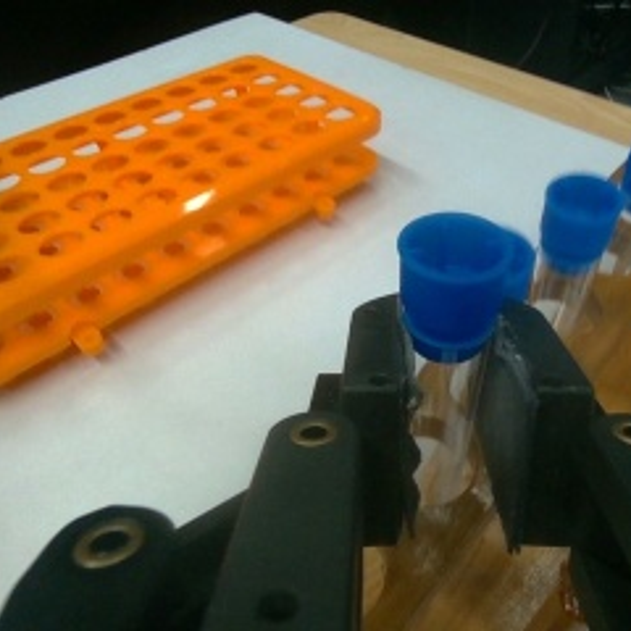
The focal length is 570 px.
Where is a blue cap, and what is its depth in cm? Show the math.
Location: (453, 245)
Edges: (454, 214), (454, 361)
Apparent span = 361 - 214 = 147 px
Actual span ~ 2.1 cm
Depth = focal length * actual span / apparent span = 570 * 2.1 / 147 = 8.1 cm
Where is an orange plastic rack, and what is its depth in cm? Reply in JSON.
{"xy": [85, 214], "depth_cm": 24.9}
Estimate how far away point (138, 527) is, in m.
0.058
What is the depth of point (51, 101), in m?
0.436
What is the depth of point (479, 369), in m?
0.087
